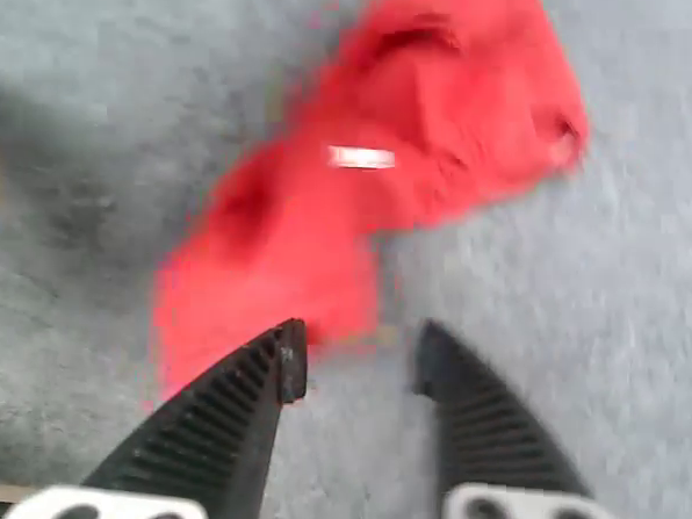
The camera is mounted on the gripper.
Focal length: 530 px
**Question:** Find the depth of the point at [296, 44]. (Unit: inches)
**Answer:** Somewhere near 11.6in.

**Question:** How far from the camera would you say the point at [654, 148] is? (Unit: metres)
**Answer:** Maybe 0.373m.

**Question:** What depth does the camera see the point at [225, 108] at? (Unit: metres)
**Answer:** Depth: 0.286m.

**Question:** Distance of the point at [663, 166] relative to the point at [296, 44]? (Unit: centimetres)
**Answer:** Roughly 26.9cm.

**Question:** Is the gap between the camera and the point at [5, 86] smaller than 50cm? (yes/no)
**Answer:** Yes.

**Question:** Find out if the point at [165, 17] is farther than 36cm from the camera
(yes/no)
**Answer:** No.

